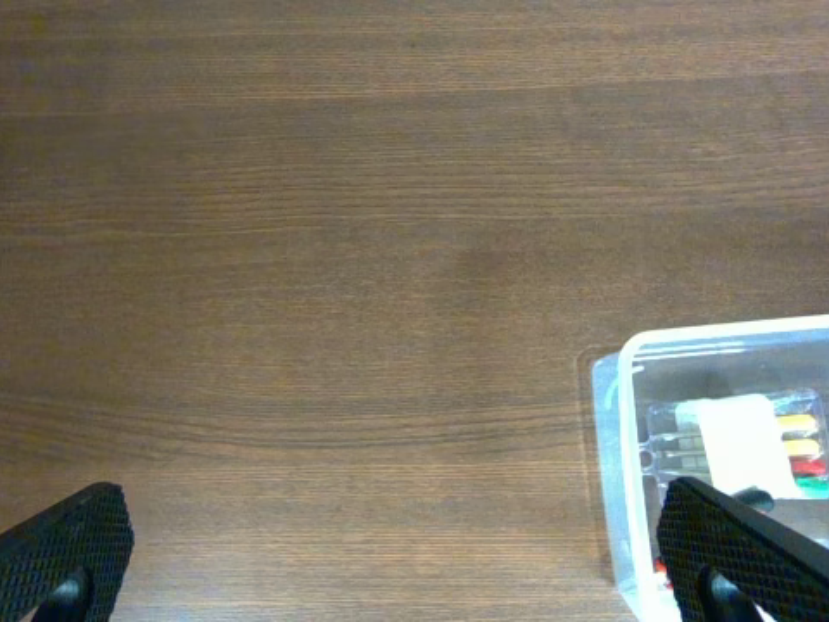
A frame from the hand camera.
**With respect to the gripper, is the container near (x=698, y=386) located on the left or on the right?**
right

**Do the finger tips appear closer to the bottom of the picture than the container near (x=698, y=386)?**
yes

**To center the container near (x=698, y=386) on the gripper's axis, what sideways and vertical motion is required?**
right: 21.3 centimeters; down: 14.9 centimeters

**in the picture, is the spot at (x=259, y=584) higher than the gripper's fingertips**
no

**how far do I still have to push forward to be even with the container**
26.3 centimeters

